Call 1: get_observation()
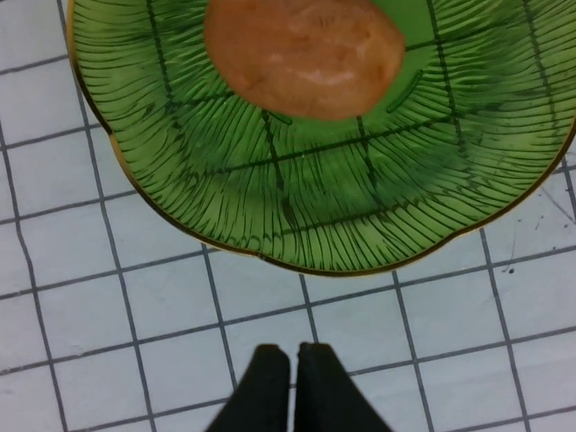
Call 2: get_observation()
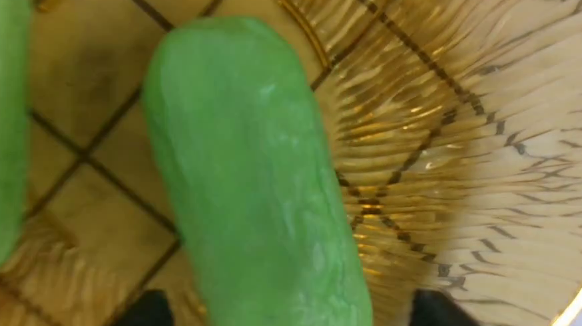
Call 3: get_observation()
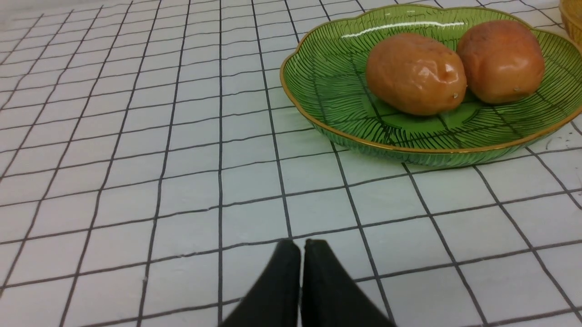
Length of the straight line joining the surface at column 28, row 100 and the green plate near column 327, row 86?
12.9 inches
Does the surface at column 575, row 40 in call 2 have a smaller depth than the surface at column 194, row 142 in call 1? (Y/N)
Y
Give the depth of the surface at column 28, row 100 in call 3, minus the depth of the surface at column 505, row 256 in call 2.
9.9 inches
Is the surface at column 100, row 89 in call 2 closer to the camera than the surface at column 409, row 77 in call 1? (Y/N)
Y
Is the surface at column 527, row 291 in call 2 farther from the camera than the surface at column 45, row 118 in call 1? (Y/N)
N
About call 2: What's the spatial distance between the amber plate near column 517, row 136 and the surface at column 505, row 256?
1.6 inches
